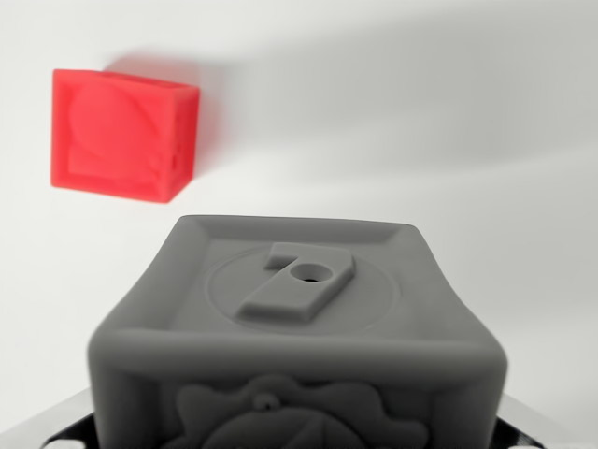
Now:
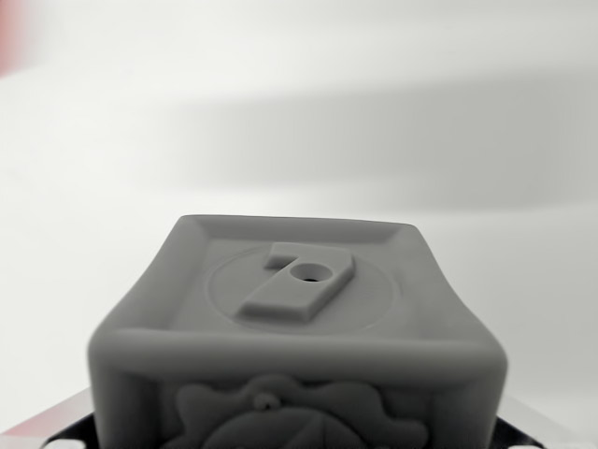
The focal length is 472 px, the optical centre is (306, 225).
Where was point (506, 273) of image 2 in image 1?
out of view
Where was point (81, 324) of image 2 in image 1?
hidden
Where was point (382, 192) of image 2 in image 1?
[532, 233]
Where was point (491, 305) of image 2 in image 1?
out of view
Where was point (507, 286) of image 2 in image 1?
out of view
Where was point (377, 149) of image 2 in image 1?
[527, 198]
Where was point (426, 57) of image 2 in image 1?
[568, 117]
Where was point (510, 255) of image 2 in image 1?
out of view
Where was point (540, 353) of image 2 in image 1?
out of view
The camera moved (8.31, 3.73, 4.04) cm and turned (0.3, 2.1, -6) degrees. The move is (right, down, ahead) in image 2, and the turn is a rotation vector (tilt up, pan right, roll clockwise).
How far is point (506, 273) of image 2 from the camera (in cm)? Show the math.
Match in image 1: out of view, so can't triangulate
Estimated depth ≈ 26.1 cm
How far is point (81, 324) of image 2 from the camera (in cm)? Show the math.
Match in image 1: hidden, so can't triangulate
Estimated depth ≈ 27.1 cm
